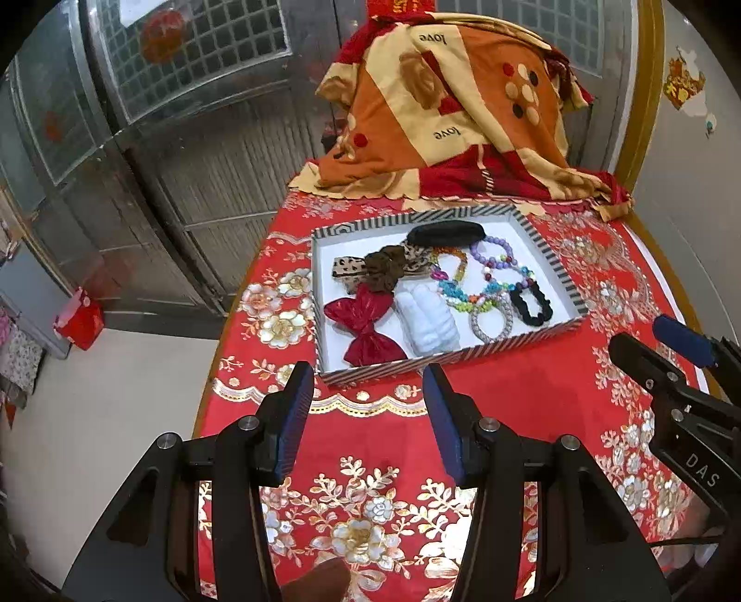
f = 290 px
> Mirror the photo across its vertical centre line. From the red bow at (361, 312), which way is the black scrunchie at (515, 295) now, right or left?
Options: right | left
left
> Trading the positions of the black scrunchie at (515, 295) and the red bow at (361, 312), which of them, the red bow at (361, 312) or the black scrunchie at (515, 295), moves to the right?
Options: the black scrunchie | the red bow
the red bow
